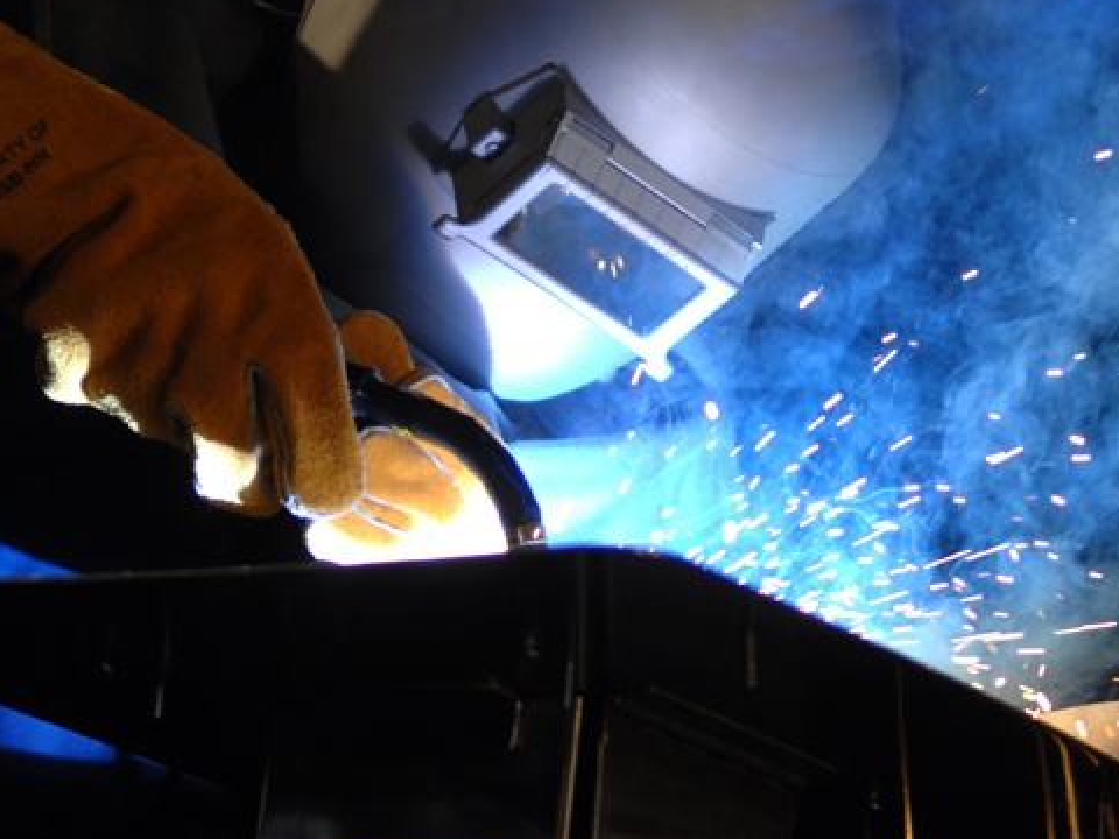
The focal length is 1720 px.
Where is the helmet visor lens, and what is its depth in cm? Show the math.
Location: (600, 259)
Endpoints: (518, 213), (684, 308)
Span in the image = √((684 − 518)² + (308 − 213)²) = 191 px
True span ≈ 9.2 cm
Depth = focal length × true span / span in the image = 1720 × 9.2 / 191 = 82.8 cm
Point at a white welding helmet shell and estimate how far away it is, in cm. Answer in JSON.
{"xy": [593, 61], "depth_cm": 79.7}
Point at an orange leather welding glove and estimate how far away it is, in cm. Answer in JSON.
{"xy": [106, 259], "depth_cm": 61.2}
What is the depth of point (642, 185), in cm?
80.1
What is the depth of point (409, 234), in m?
0.850
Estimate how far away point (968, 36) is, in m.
1.164
